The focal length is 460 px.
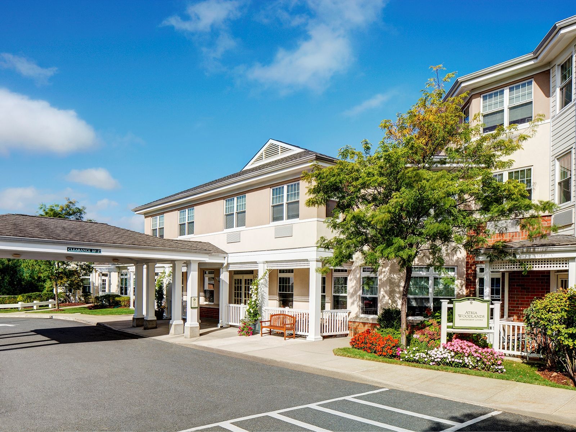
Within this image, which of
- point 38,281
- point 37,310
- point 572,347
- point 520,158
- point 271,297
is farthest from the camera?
point 38,281

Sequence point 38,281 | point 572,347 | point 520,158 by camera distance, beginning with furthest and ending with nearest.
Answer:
point 38,281
point 520,158
point 572,347

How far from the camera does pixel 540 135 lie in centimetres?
1605

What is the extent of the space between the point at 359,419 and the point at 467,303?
604 centimetres

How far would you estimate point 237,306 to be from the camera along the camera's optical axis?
68.6 feet

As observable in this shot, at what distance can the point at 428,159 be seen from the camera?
14.1m

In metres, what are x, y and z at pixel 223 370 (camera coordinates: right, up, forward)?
(-1.69, -4.05, 11.91)

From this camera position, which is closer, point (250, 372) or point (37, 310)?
point (250, 372)

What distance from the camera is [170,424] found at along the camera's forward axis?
736 cm

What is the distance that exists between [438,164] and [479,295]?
5101 mm

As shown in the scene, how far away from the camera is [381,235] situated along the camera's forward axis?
13203mm

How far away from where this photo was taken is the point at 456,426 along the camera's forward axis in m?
7.21

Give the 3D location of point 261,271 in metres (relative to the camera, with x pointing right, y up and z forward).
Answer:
(-1.13, -2.38, 19.50)

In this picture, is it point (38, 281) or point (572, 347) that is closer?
point (572, 347)

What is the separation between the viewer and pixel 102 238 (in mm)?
16984

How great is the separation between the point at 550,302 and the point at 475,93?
10157 millimetres

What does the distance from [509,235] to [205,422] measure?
12406 mm

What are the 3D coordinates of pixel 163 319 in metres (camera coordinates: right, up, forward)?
(-7.05, -5.87, 25.80)

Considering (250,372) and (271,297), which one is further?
(271,297)

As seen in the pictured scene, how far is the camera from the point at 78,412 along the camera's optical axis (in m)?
8.02

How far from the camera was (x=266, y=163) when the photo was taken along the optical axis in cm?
2253

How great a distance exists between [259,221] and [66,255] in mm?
7761

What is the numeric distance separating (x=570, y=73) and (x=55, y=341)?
67.4 ft
